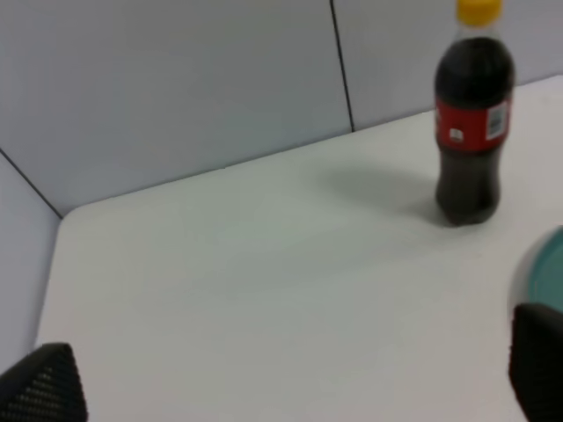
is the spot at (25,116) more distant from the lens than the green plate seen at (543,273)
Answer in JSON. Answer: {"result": true}
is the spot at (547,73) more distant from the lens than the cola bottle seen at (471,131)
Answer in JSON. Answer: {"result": true}
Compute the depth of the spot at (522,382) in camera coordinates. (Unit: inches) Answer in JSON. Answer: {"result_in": 4}
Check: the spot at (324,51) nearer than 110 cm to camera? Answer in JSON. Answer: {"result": true}
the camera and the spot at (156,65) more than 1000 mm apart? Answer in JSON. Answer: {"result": false}
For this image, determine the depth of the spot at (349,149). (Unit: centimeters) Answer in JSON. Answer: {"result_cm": 66}
